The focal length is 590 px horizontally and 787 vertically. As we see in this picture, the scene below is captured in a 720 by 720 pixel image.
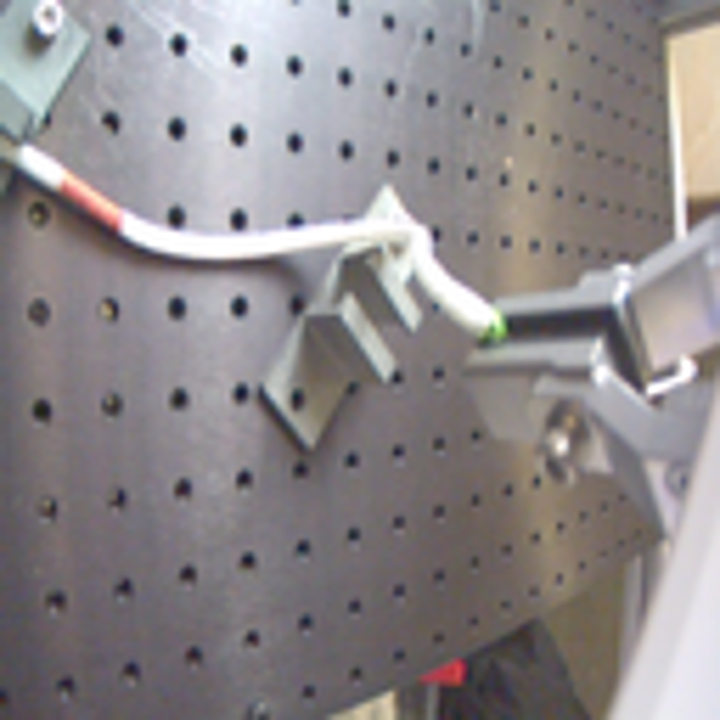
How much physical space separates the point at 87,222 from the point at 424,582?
7.42 inches

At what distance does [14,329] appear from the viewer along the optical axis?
0.17m

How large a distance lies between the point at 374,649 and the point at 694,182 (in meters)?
0.80

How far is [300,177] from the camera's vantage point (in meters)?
0.23

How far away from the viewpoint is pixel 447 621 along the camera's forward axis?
281 millimetres

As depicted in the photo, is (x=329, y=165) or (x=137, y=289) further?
(x=329, y=165)

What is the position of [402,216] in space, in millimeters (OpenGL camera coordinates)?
(16, 48, -253)

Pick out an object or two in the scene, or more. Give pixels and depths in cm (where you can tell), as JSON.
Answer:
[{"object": "fixture", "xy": [340, 345], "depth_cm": 22.1}, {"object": "cable", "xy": [255, 250]}]

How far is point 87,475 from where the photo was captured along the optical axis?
18.3 centimetres

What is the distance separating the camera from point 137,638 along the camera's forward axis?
7.61 inches

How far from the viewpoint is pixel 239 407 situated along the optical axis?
215 mm

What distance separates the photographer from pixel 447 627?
28.1 cm

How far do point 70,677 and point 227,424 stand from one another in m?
0.09

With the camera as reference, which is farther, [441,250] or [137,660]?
[441,250]

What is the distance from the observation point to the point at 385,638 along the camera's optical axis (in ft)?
0.85

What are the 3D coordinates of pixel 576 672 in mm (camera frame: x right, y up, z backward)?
(542, -594, -1378)

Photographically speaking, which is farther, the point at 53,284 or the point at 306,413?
the point at 306,413

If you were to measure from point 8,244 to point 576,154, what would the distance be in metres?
0.30
